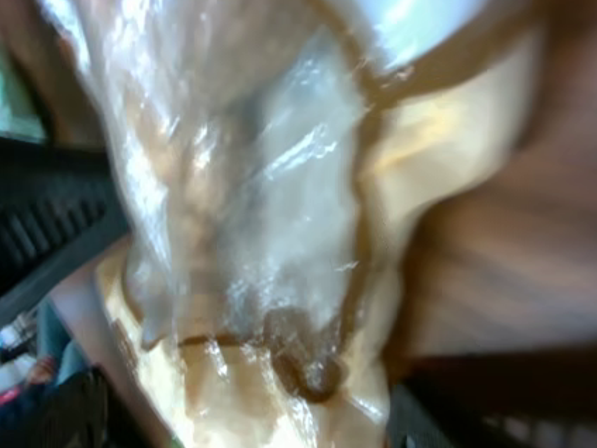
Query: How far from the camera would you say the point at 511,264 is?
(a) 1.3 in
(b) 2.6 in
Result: (b)
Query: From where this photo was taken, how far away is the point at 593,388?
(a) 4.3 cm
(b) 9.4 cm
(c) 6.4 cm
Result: (c)
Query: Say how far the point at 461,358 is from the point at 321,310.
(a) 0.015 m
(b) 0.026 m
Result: (b)
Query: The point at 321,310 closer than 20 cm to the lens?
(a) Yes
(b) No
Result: (a)
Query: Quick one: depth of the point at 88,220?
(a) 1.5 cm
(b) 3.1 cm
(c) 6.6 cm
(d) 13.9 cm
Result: (d)
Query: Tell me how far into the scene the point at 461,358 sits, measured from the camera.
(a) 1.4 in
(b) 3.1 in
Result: (b)
